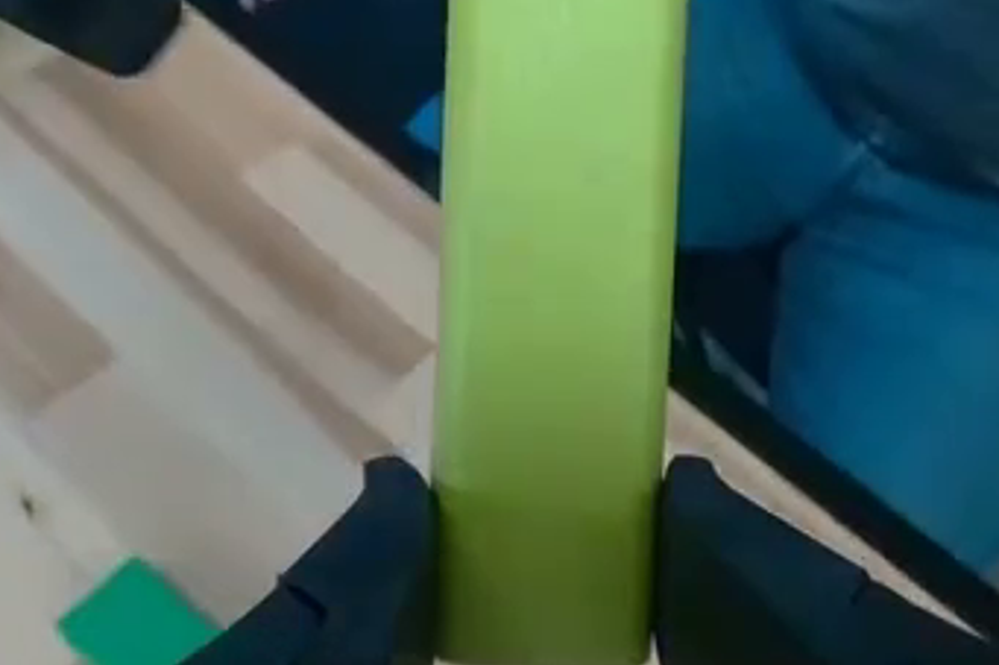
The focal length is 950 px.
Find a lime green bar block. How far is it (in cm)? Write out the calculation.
Position in the image: (566, 24)
Endpoints: (442, 294), (670, 304)
Size in pixels = sqrt((670 - 442)^2 + (304 - 294)^2) = 228 px
Actual size: about 2.3 cm
Distance = focal length * actual size / size in pixels = 950 * 2.3 / 228 = 9.6 cm
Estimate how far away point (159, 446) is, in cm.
31.5
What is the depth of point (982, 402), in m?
0.682
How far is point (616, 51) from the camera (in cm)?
9.4
